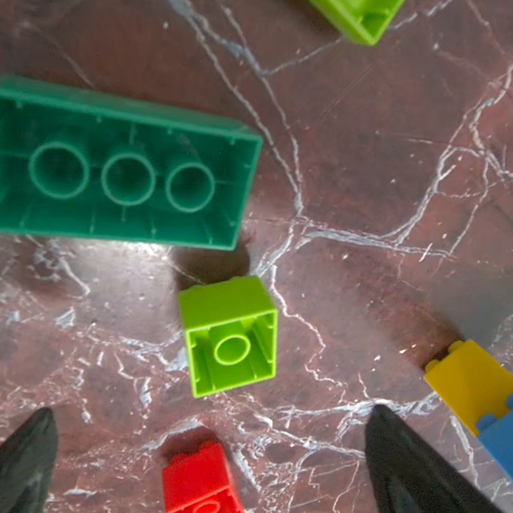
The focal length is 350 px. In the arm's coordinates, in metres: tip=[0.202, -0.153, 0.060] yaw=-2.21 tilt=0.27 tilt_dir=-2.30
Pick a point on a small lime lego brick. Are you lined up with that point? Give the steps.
Small lime lego brick: at (227, 310)
Spot straight below the gripper: (192, 351)
Offset right in the picture: about 0.013 m
Offset up in the picture: about 0.011 m
Picture right, in the arm's axes = (cos(yaw), sin(yaw)) = (cos(-2.21), sin(-2.21)) = (-0.597, -0.803)
Picture up, in the arm's axes = (-sin(yaw), cos(yaw)) = (0.803, -0.597)
Move = offset right * picture right + offset up * picture up = 0.013 * (-0.597, -0.803) + 0.011 * (0.803, -0.597) = (0.001, -0.017) m
New position = tip + move = (0.202, -0.153) + (0.001, -0.017) = (0.203, -0.170) m
Distance to move = sqrt(0.001^2 + (-0.017)^2) = 0.017 m
Lined up (within 0.02 m)? 0.017 < 0.02, so yes
